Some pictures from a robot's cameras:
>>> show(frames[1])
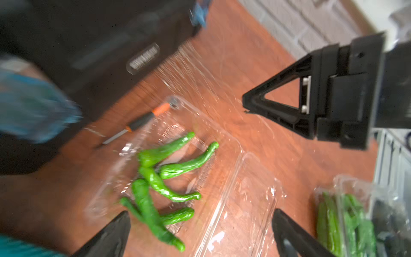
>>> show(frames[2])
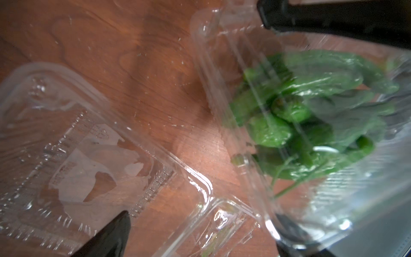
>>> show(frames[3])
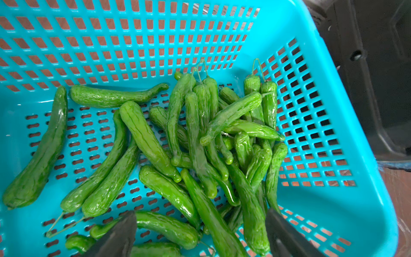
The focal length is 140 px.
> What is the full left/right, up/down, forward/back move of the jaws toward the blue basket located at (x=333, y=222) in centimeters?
Relative to the jaws and in their own frame, the blue basket located at (x=333, y=222) is 13.5 centimetres right, 5.8 centimetres down and 2.9 centimetres forward.
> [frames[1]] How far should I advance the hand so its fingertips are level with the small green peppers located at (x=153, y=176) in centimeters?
For the fingertips to be even with the small green peppers located at (x=153, y=176), the arm must advance 9.6 centimetres.
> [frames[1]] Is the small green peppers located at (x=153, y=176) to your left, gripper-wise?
Yes
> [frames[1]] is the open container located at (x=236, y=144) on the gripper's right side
Yes
